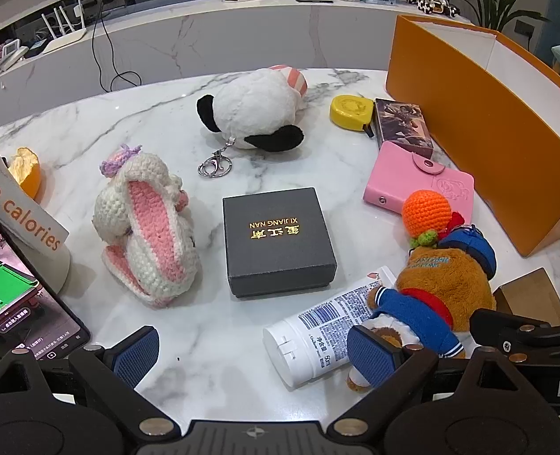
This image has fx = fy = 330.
Checking: how far is the spot at (x=301, y=406) from the spot at (x=316, y=79)?
A) 88 millimeters B) 249 millimeters C) 148 millimeters D) 421 millimeters
-> D) 421 millimeters
What is the distance between the camera and the spot at (x=384, y=157)?
A) 443 millimeters B) 305 millimeters
-> B) 305 millimeters
At what distance from the camera does the spot at (x=430, y=16) appear?
A) 237 millimeters B) 1093 millimeters C) 509 millimeters D) 2347 millimeters
-> B) 1093 millimeters
What depth would a depth sensor at the camera report for the spot at (x=337, y=222)?
A) 576 millimeters B) 286 millimeters
-> B) 286 millimeters
need distance the spot at (x=337, y=222) to the spot at (x=384, y=157)
A) 166 millimeters B) 84 millimeters
-> B) 84 millimeters
Tell me: the spot at (x=316, y=79) or the spot at (x=534, y=194), which is nearer the camera?
A) the spot at (x=316, y=79) B) the spot at (x=534, y=194)
-> B) the spot at (x=534, y=194)
I'm checking: the spot at (x=472, y=235) further than 360 millimeters from the camera?
A) Yes B) No
-> B) No
